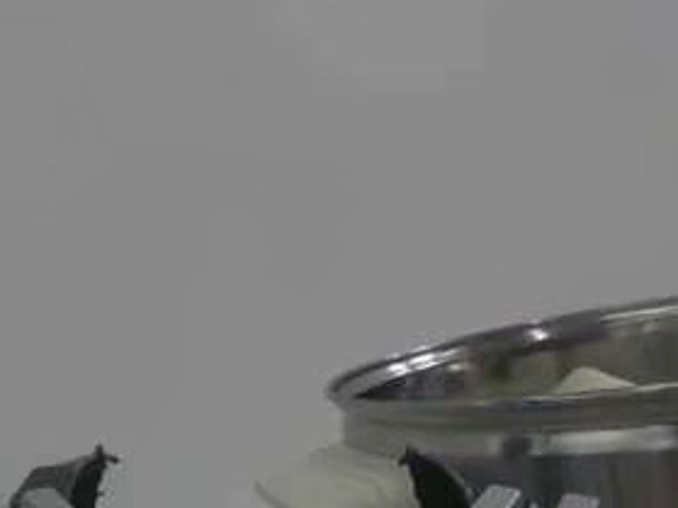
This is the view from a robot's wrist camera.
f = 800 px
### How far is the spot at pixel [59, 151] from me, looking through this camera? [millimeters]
Approximately 609 millimeters.

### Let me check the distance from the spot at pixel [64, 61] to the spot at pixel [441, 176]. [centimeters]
Around 33.1 centimeters.

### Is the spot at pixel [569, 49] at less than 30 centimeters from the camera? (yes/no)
no

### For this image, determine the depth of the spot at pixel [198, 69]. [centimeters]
Estimated at 65.0 centimeters.

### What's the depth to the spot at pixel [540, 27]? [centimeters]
Depth: 75.7 centimeters.

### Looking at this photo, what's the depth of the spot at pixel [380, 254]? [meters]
0.695 meters from the camera.

